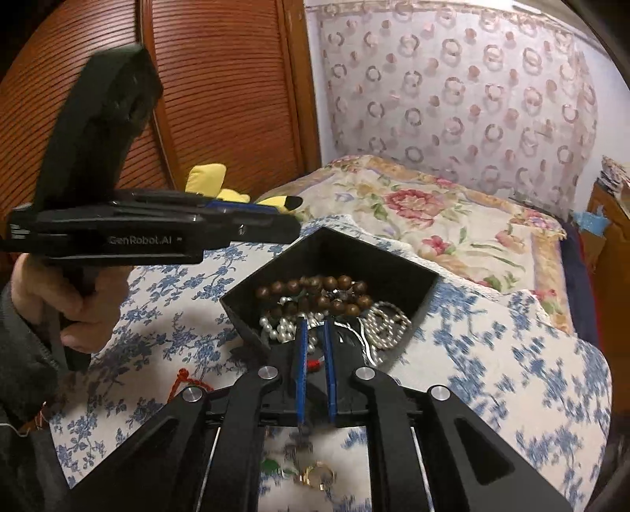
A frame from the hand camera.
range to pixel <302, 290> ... 21.5cm
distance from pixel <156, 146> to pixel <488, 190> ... 210.6cm
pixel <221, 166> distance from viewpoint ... 61.2cm
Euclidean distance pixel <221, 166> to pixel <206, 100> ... 38.6cm
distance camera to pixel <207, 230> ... 9.3cm
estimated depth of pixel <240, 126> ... 88.1cm
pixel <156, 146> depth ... 65.5cm
